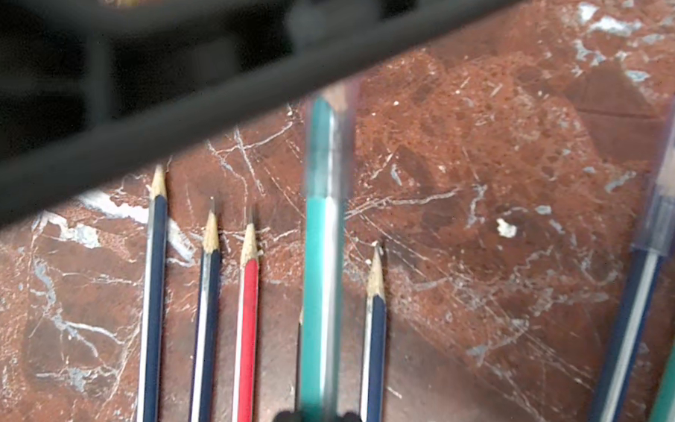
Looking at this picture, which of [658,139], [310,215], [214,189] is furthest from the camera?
[214,189]

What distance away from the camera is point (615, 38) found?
16.3 cm

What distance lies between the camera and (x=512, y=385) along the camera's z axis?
16.3cm

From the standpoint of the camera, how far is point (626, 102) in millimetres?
161

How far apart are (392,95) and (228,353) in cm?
10.5

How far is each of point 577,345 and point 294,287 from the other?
3.59 inches

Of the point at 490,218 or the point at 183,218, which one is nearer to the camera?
the point at 490,218

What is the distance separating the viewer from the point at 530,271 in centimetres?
16.5

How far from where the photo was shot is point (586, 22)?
0.545 ft

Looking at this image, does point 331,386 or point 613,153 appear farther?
point 613,153

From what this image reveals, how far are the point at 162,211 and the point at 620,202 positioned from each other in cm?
16.0

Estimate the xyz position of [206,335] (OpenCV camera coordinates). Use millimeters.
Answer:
(-48, 40, 185)

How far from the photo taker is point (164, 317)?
0.644ft

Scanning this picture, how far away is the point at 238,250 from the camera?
0.627 feet

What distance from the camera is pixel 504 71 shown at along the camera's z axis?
17.1 centimetres

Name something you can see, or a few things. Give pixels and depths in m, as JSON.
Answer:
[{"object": "green pencil", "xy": [321, 254], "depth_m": 0.092}]

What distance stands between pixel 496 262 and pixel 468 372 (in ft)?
0.11

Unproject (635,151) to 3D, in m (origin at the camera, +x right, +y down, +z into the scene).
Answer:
(0.092, -0.018, 0.160)
